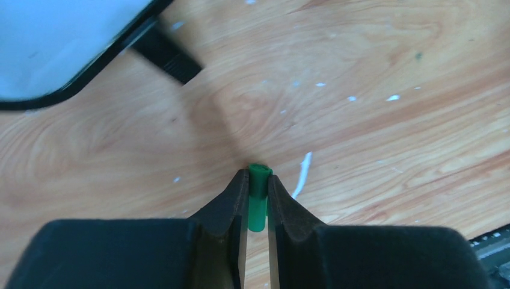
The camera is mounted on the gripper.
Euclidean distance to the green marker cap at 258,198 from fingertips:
0.4 inches.
